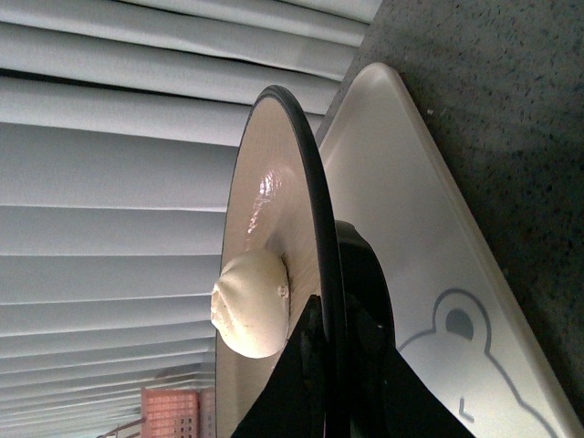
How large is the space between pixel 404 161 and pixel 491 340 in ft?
0.332

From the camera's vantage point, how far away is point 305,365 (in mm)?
70

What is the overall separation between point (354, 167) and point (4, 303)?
22.33 inches

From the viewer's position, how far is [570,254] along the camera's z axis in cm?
12.2

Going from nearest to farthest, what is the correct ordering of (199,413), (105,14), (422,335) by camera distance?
(422,335)
(105,14)
(199,413)

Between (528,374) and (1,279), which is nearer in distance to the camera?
(528,374)

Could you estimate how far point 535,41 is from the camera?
139 millimetres

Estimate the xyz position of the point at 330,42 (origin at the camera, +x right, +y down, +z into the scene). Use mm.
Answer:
(29, -134, 267)

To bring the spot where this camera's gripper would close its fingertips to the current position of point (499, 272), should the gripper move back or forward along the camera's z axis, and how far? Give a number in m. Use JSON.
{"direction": "forward", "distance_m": 0.041}

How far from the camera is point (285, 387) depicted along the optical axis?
6.5 centimetres

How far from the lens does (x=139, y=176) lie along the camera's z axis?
365 mm

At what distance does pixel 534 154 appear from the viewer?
137 millimetres

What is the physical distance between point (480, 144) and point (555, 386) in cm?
9.9

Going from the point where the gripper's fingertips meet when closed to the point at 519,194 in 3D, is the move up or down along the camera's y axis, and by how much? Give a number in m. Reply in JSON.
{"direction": "up", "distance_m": 0.034}

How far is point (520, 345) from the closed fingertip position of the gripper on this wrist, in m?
0.081

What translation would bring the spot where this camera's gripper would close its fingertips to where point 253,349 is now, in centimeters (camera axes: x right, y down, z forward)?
(-2.7, 3.8, 7.4)

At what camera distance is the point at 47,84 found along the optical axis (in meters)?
0.271

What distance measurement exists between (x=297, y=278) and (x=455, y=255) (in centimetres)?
7.4

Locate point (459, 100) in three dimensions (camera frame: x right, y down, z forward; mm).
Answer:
(81, -60, 176)

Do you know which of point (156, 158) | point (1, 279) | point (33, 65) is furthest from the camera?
point (1, 279)

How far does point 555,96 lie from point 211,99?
0.243 m

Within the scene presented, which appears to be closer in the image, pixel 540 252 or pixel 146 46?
pixel 540 252

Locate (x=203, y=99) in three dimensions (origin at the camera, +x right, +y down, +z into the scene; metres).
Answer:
(-0.073, -0.103, 0.301)

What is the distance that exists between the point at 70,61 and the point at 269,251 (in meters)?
0.199

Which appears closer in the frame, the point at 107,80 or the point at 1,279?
the point at 107,80

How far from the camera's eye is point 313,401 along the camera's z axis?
6.2cm

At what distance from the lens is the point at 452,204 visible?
165mm
